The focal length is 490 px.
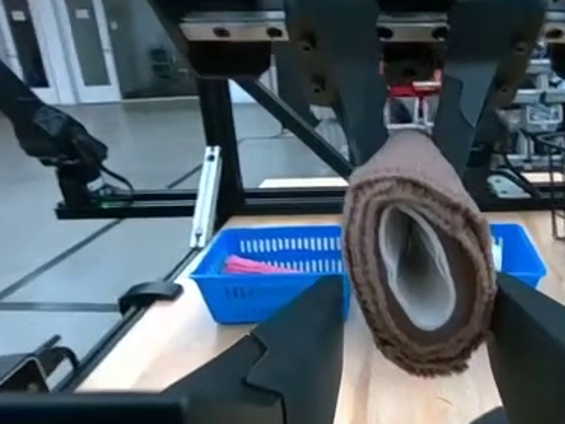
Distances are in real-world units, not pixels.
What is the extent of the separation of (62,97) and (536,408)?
5.902 m

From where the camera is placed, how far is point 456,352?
0.084m

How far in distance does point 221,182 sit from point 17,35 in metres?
5.371

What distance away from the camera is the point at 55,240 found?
10.433 feet

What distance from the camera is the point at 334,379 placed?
3.51 inches

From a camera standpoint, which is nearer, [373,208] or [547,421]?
[547,421]

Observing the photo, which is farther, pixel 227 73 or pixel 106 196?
pixel 106 196

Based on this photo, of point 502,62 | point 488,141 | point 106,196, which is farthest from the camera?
point 106,196

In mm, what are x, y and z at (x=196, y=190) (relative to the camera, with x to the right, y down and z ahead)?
(-133, -35, 818)

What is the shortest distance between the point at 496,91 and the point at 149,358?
372 millimetres

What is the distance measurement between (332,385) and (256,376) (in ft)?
0.094

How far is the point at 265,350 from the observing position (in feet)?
0.233

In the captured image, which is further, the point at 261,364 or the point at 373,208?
the point at 373,208

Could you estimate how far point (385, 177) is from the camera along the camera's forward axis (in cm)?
9.0

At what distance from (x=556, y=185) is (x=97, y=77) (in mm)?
5360

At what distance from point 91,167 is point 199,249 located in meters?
0.260

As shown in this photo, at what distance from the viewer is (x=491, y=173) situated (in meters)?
0.681

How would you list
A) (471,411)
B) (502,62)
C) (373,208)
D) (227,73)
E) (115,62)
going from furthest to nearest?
(115,62) → (471,411) → (227,73) → (502,62) → (373,208)

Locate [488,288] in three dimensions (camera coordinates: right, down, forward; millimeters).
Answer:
(38, 14, 85)

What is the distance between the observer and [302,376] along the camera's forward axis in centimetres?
6.7

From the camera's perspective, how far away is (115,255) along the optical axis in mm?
2871

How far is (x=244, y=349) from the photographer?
0.235 ft

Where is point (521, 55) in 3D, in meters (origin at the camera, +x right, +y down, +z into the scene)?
(0.080, -0.053, 0.154)
